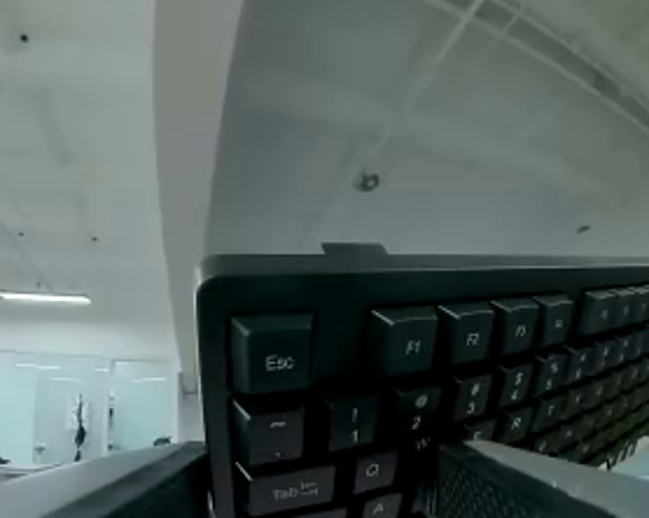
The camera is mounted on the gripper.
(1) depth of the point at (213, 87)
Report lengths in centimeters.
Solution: 102.8 centimeters
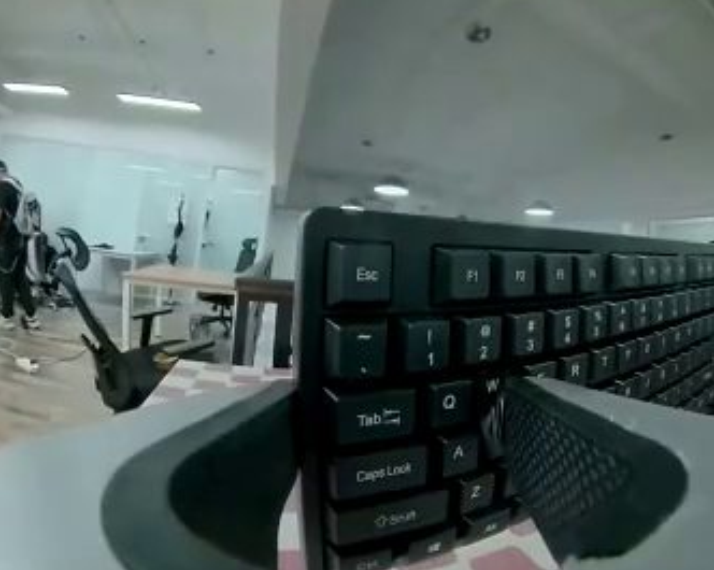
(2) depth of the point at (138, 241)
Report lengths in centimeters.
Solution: 496.1 centimeters
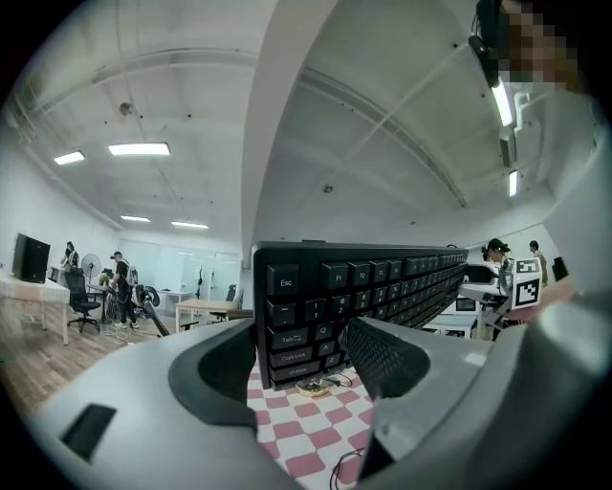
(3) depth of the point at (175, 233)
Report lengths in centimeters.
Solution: 460.2 centimeters
